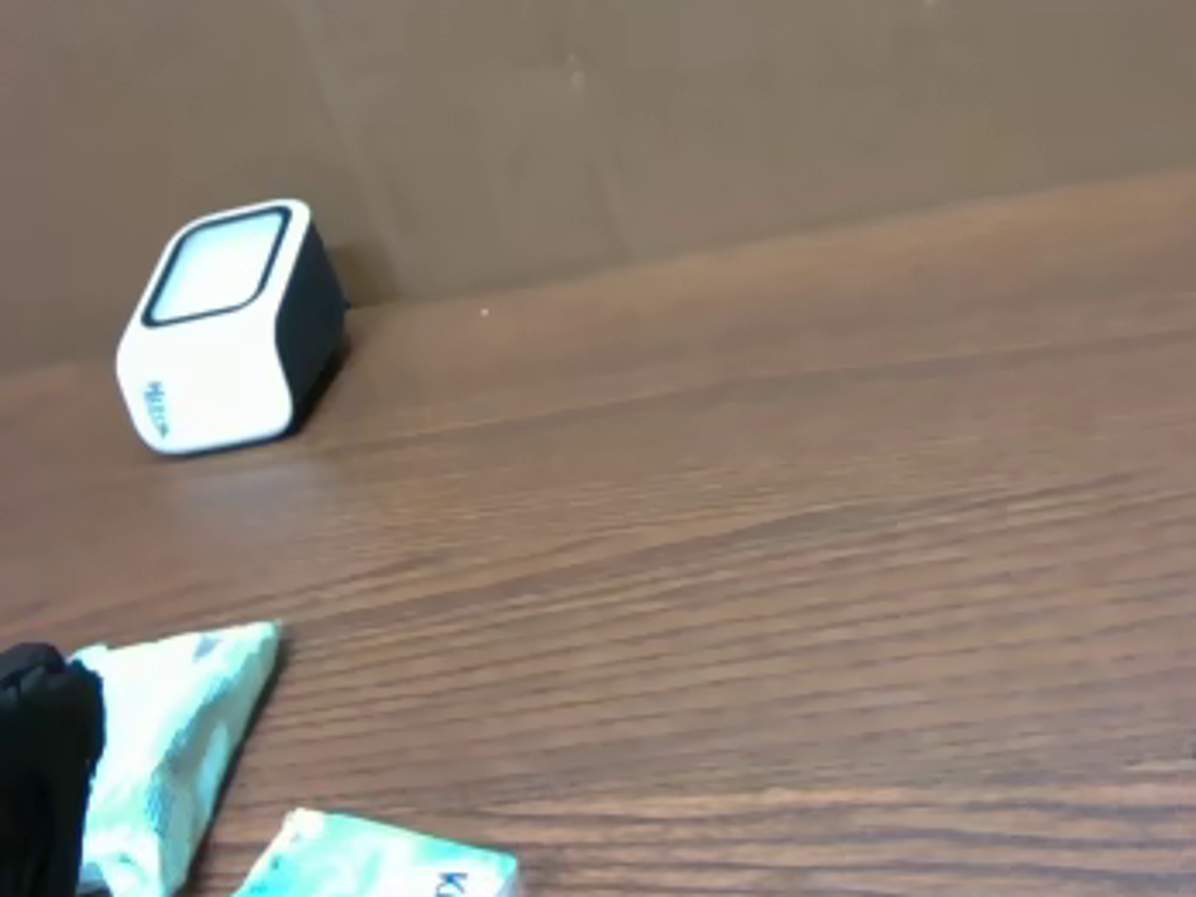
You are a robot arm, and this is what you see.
Q1. Before I do anything, I need to know how wide the white barcode scanner at x=235, y=338 is. Answer in meters. Round it.
A1. Approximately 0.12 metres.

Q2. What is the distance between the camera and the pale pouch at x=180, y=682 in meters? Round it.
A2. Close to 0.38 metres.

Q3. From the camera, how far is the white barcode scanner at x=235, y=338 in meters? Round it.
A3. Maybe 0.55 metres.

